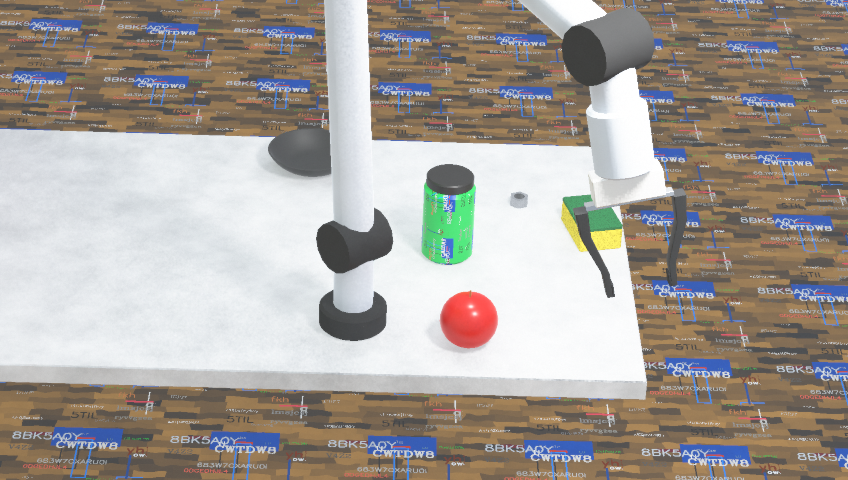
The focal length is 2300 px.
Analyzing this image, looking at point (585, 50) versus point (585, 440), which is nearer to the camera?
point (585, 50)

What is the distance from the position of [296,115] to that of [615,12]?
288.4 cm

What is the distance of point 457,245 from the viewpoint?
10.839 feet

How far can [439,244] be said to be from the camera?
10.834 ft

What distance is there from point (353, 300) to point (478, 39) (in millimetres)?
2751

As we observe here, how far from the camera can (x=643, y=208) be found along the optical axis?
5099 mm

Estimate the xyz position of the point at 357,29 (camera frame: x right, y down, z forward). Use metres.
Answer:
(-0.085, -0.269, 2.949)

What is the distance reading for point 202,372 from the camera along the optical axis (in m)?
3.07

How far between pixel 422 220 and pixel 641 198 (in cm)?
73.2

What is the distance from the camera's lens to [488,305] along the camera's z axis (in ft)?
10.21

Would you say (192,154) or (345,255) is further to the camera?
(192,154)

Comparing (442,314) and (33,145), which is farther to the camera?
(33,145)

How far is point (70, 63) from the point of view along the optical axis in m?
5.61

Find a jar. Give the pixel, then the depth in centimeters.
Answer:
[448, 214], 327.4 centimeters

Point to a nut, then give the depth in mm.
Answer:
(519, 200), 3466 mm

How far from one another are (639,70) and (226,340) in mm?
2735

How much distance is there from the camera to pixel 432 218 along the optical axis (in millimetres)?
3287

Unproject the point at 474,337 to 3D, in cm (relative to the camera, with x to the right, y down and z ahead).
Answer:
(6.8, 13.1, 310.1)

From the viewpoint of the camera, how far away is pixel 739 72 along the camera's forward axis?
18.699 ft
